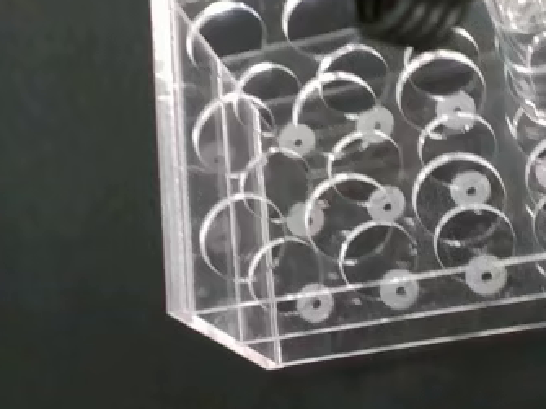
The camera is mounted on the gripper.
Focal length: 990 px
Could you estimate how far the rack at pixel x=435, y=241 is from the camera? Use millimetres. 271
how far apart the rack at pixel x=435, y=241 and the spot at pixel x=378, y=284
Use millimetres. 20
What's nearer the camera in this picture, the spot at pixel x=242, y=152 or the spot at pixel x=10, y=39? spot at pixel x=242, y=152
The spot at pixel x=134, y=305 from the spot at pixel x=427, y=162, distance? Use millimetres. 95
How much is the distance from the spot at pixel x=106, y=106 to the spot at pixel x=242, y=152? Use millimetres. 72
